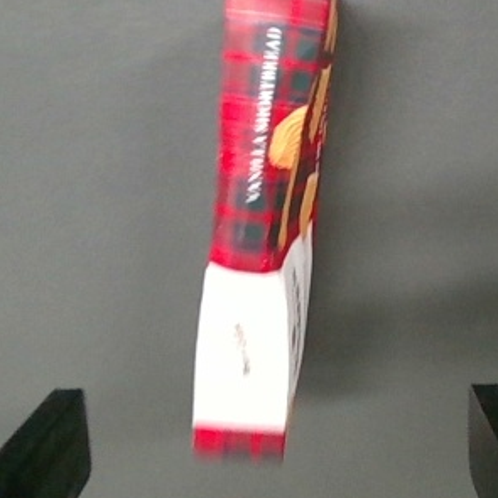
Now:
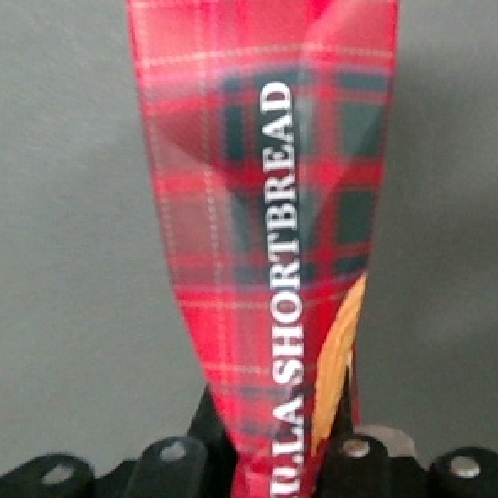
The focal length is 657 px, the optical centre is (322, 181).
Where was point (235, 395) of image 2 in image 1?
moved
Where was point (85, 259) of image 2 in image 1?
[125, 102]
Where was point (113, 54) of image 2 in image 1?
out of view
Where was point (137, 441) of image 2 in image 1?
[150, 228]
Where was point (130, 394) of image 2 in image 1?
[148, 196]
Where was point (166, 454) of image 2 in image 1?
on the gripper
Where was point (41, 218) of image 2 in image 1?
[97, 73]
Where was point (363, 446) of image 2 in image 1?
on the gripper
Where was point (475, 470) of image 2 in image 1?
on the gripper
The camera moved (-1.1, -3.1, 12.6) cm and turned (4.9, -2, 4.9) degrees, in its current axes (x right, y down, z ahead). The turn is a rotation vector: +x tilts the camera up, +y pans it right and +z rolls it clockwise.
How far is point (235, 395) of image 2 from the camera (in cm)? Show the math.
Same point in image 1: it moved, so can't triangulate
Estimated depth ≈ 10.6 cm
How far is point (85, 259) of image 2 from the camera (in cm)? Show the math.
Same point in image 1: (125, 102)
Lens distortion: small
Without the rotation = (125, 102) rotated by (-4.9, 2, -4.9) degrees = (147, 175)
Shift in y = 175 − 259 = -84 px
Pixels from centre = 175 − 181 = -6 px
Depth = (focal length × move down − pixels from centre × move ahead) ÷ shift = (657 × (-3.1) − (-6) × 12.6) ÷ (-84) = (-2036.7 − (-75.6)) ÷ (-84) = -1961.1 ÷ (-84) = 23.3 cm
